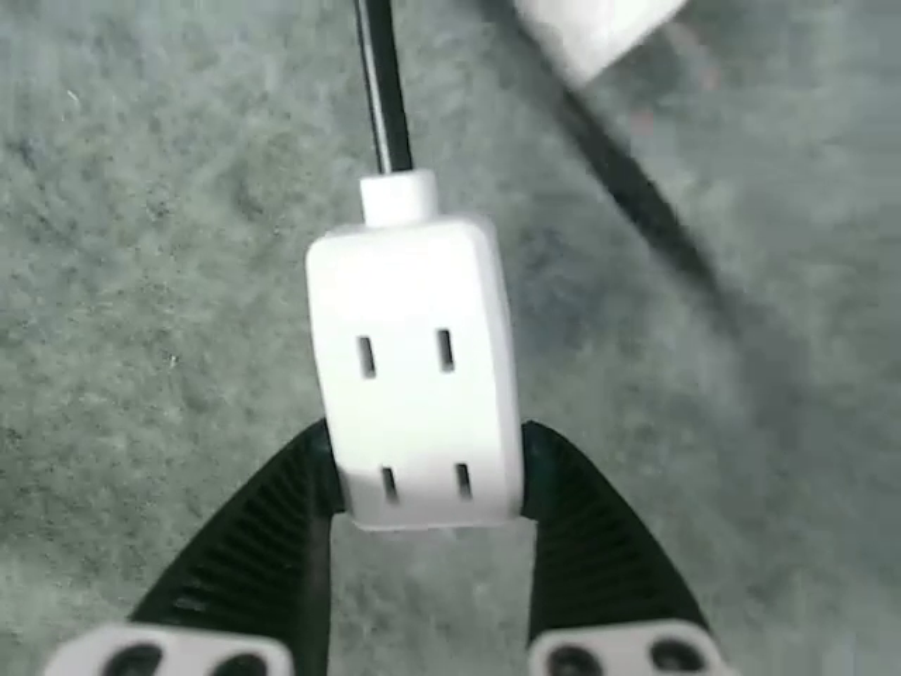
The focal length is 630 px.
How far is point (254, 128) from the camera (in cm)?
14.1
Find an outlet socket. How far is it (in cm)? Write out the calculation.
Pixel: (411, 352)
Endpoints: (398, 226), (434, 527)
Apparent size = sqrt((434 - 398)^2 + (527 - 226)^2) = 303 px
Physical size ≈ 5.3 cm
Distance from the camera = focal length * physical size / apparent size = 630 * 5.3 / 303 = 11.0 cm
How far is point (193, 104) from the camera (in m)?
0.140
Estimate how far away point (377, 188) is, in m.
0.100
